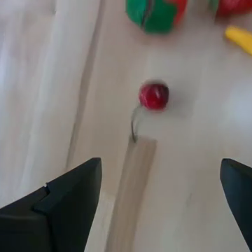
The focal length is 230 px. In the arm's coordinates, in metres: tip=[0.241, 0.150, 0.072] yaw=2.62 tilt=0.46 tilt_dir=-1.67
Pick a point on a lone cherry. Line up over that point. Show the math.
Lone cherry: at (154, 95)
Spot straight below the gripper: (172, 158)
Error right in the image ≈ -0.011 m
Error up in the image ≈ 0.045 m
Image right, in the arm's axes = (cos(yaw), sin(yaw)) = (cos(2.62), sin(2.62)) = (-0.867, 0.498)
Image up, in the arm's axes = (-sin(yaw), cos(yaw)) = (-0.498, -0.867)
Move = error right × image right + error up × image up = -0.011 × (-0.867, 0.498) + 0.045 × (-0.498, -0.867) = (-0.013, -0.044) m
Goal = tip + move = (0.241, 0.150) + (-0.013, -0.044) = (0.228, 0.106) m
Length of the move = √((-0.013)² + (-0.044)²) = 0.046 m
Lined up before moving (within 0.02 m)? 0.046 ≥ 0.02, so no
